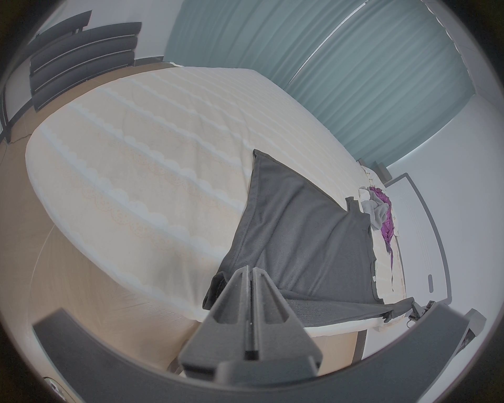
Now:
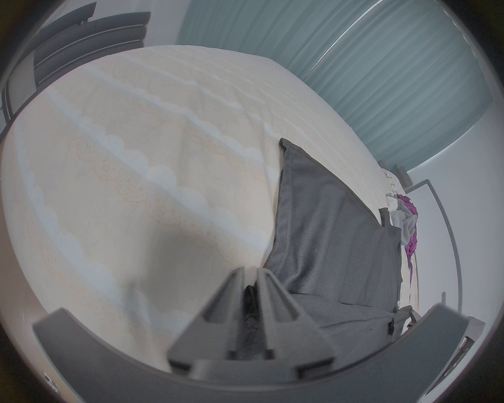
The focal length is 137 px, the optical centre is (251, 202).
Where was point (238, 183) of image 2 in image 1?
[227, 177]
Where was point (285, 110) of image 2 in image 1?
[260, 125]
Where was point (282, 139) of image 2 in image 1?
[254, 150]
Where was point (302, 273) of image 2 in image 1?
[265, 224]
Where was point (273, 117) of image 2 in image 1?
[249, 133]
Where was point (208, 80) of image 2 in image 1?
[203, 107]
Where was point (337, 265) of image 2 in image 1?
[293, 227]
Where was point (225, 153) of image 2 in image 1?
[219, 161]
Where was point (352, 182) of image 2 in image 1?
[315, 177]
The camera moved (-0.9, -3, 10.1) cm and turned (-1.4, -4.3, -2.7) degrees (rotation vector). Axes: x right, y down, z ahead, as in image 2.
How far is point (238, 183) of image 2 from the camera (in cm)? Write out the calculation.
Same point in image 1: (227, 177)
Lens distortion: small
Corrected for the turn = (227, 177) rotated by (1.4, 4.3, 2.7) degrees = (239, 173)
Parallax in y = 173 − 183 = -10 px
Pixels from centre = 173 − 202 = -29 px
Depth = (focal length × move down − pixels from centre × move ahead) ÷ parallax = (137 × (-3) − (-29) × 10.1) ÷ (-10) = (-411 − (-292.9)) ÷ (-10) = -118.1 ÷ (-10) = 11.8 cm
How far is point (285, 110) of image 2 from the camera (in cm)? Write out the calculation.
Same point in image 1: (260, 125)
Lens distortion: too large to triangulate
Estimated depth ≈ 26.1 cm
